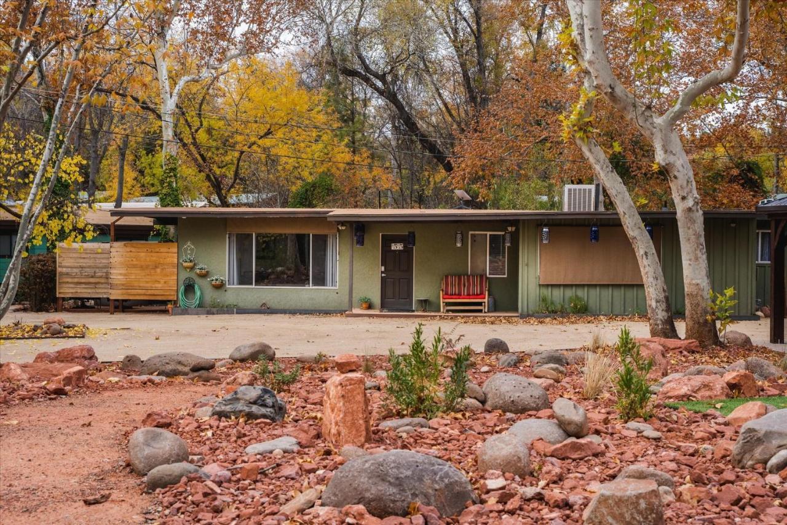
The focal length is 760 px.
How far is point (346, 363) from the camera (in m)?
8.46
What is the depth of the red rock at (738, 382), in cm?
691.8
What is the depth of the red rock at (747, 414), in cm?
566.8
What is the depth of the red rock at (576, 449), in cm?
500.4
